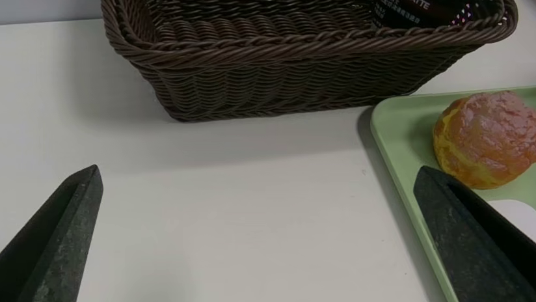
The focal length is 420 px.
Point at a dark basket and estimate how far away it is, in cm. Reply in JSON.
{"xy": [252, 54], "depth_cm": 26.0}
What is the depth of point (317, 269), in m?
0.286
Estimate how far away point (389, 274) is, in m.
0.285
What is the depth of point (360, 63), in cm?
30.5
